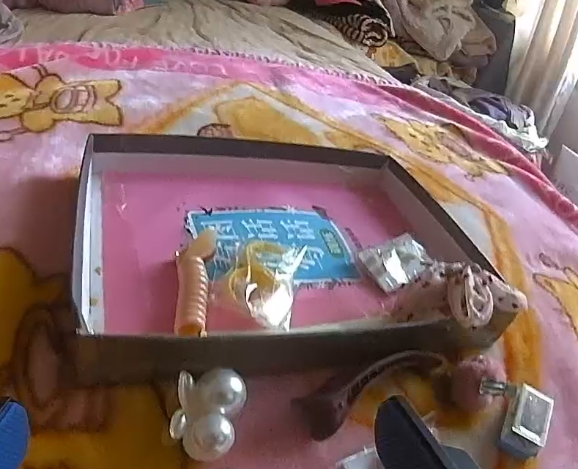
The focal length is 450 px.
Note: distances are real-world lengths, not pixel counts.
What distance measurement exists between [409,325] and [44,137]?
1.227 feet

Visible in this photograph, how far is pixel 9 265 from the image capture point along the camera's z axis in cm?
25.1

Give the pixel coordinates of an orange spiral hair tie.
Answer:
(193, 293)

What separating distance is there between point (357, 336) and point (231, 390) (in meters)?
0.076

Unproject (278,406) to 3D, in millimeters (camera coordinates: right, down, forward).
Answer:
(-4, 93, 234)

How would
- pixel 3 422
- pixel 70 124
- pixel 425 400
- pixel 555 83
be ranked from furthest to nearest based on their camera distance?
pixel 555 83, pixel 70 124, pixel 425 400, pixel 3 422

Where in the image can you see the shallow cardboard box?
(273, 347)

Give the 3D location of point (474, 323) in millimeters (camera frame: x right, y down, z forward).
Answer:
(112, 49, 251)

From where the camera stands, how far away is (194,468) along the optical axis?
19.3 cm

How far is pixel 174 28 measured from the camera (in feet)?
3.228

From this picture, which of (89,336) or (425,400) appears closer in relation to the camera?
(89,336)

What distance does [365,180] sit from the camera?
0.472m

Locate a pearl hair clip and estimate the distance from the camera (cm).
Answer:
(211, 413), 19.3 cm

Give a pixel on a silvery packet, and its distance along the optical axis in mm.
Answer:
(394, 263), 340 mm

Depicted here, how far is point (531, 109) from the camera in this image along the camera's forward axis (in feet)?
5.529

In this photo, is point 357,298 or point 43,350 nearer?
point 43,350

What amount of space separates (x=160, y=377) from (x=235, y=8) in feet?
4.750

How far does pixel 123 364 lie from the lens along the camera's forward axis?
0.202m

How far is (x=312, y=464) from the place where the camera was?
0.212m

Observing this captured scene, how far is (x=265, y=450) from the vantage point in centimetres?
21.2

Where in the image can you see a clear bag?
(266, 285)

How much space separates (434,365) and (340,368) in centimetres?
6.5

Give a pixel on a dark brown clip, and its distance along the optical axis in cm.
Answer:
(330, 410), 21.4 cm
